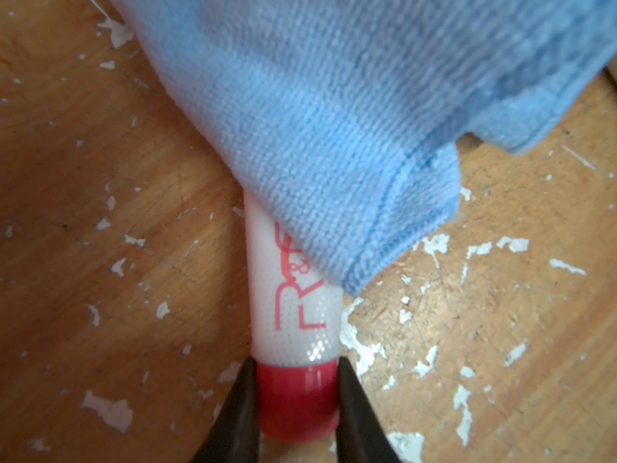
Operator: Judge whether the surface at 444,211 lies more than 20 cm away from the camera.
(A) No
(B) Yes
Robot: A
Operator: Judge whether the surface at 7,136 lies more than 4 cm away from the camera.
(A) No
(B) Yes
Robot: B
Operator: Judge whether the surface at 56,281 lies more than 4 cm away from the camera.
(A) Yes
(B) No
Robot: A
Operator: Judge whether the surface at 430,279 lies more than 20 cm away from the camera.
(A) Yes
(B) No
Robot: B
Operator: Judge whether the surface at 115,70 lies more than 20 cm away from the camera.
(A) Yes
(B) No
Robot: B
